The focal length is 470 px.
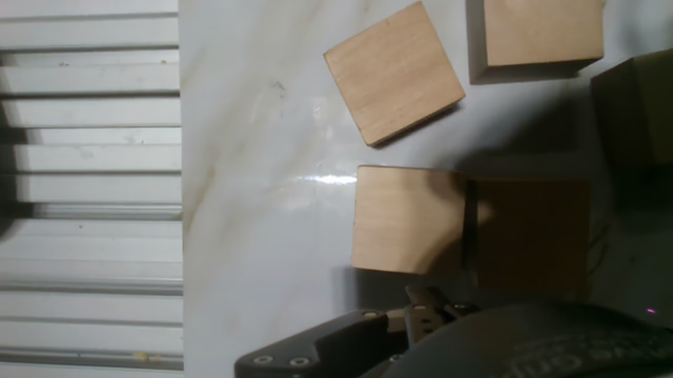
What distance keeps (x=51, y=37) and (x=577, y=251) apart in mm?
312

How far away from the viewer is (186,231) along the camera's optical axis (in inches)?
11.04

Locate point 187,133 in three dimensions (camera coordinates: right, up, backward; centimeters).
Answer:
(-9.1, 3.3, -27.8)

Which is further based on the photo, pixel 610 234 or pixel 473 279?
pixel 610 234

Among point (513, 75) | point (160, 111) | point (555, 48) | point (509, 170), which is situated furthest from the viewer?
point (160, 111)

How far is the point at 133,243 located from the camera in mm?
285

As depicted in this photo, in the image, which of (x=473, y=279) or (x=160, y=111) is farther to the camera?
(x=160, y=111)

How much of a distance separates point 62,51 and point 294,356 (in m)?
0.266

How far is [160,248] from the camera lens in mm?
283

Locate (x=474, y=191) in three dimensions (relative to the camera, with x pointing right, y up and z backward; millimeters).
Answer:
(61, 0, -220)

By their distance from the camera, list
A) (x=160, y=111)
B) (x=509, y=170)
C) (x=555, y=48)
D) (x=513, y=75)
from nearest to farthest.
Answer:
(x=555, y=48)
(x=513, y=75)
(x=509, y=170)
(x=160, y=111)

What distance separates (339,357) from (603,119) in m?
0.203

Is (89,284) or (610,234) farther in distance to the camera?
(89,284)

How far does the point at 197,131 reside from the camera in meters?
0.277

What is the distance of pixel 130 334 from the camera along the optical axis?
28.7 centimetres

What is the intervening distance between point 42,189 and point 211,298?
0.405 ft

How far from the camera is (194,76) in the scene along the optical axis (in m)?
0.276

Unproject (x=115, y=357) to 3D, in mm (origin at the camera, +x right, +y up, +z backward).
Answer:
(-138, -101, -289)

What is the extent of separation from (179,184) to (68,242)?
7.8 centimetres

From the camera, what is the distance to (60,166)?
28.8 cm

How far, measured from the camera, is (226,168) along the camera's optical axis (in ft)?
0.906

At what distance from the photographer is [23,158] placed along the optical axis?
290 millimetres

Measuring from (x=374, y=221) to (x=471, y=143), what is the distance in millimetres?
81
